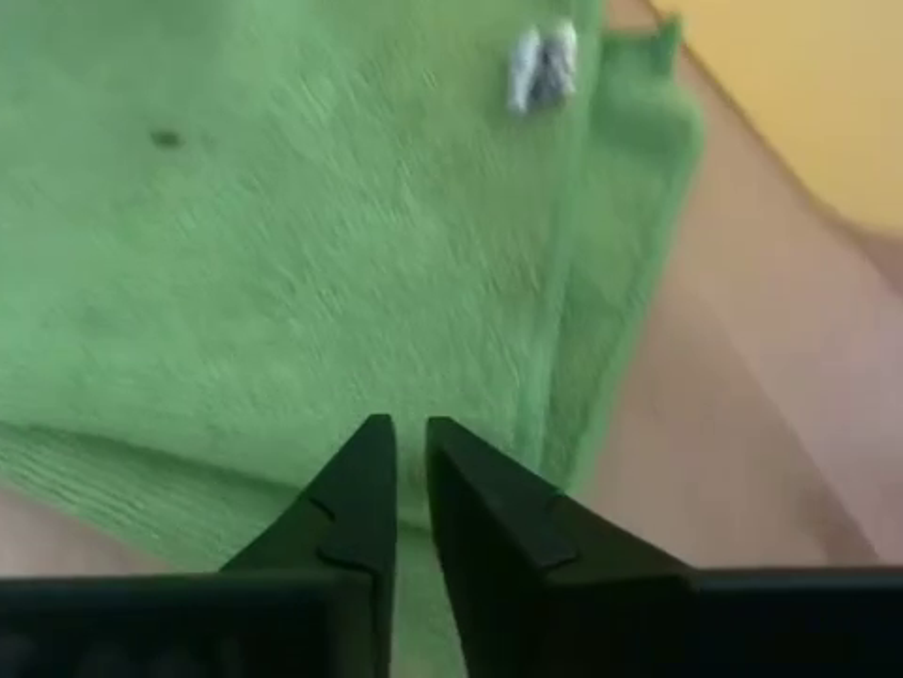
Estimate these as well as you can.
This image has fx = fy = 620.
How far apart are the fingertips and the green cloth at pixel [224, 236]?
approx. 75 millimetres
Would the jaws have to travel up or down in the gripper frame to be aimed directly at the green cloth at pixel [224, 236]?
up
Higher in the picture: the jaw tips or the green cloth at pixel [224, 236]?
the green cloth at pixel [224, 236]
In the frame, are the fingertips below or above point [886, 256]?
below
